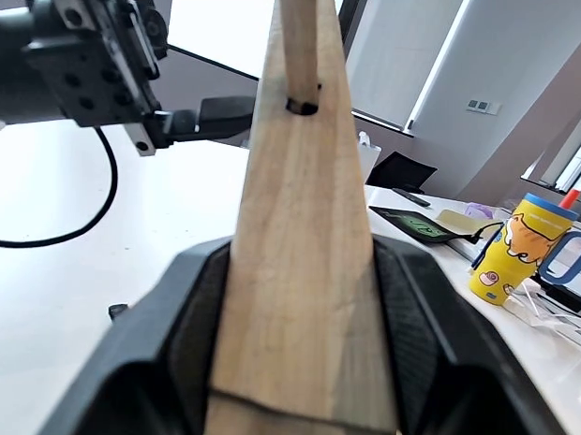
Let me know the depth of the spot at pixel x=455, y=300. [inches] ~2.3 in
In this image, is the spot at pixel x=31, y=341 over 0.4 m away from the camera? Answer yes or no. No
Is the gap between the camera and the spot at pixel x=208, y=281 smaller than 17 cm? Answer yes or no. Yes
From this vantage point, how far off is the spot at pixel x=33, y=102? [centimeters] ~14.1 cm
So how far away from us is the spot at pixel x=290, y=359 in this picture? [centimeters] ~6.8 cm
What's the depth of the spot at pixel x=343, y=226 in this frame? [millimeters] ~89 mm
